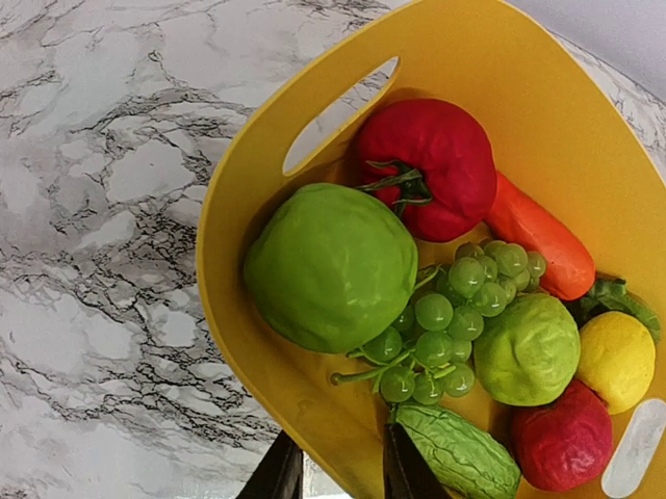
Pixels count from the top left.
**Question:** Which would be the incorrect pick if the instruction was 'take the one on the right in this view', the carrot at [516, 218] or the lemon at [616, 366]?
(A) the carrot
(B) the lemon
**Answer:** (A) the carrot

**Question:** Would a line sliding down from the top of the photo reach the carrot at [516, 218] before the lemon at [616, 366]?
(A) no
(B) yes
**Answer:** (B) yes

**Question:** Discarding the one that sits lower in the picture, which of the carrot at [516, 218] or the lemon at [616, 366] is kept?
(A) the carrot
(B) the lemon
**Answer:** (A) the carrot

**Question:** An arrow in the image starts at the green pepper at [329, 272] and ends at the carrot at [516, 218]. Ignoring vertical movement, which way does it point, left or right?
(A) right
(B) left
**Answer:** (A) right

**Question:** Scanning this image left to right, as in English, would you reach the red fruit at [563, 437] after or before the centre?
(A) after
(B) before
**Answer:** (A) after

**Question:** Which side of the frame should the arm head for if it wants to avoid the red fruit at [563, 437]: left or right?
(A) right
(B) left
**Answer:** (B) left

